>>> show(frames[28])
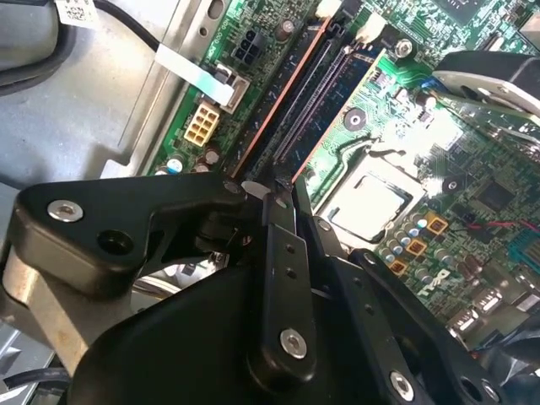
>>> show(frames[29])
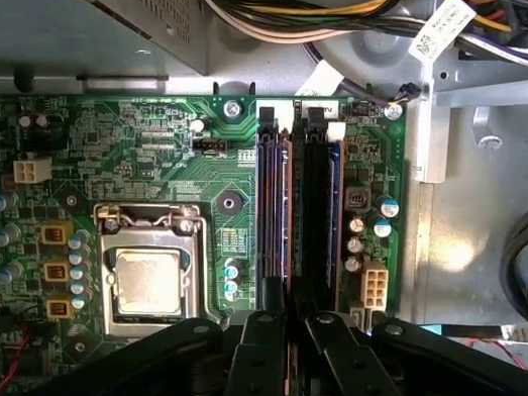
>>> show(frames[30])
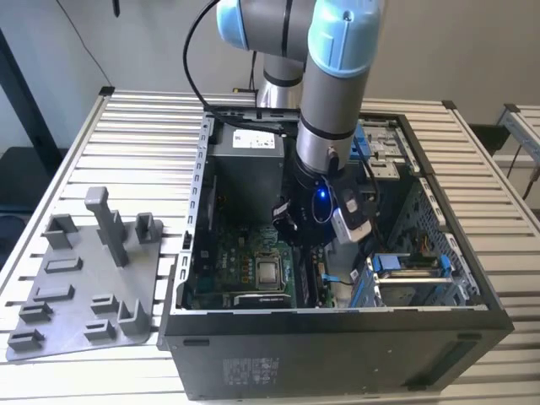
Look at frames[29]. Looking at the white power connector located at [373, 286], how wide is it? The width across the white power connector located at [373, 286] works out to 1.2 cm.
